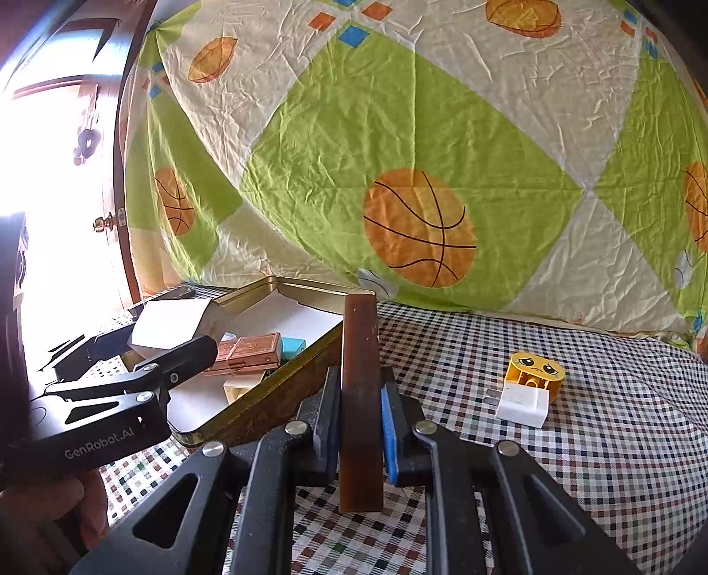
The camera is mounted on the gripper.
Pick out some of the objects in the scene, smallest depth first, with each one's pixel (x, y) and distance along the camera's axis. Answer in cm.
1. white power adapter: [522, 404], 19.0 cm
2. metal tin box: [273, 401], 19.9 cm
3. brown small box: [244, 354], 21.2 cm
4. yellow toy block: [524, 368], 22.2 cm
5. teal small box: [291, 347], 26.2 cm

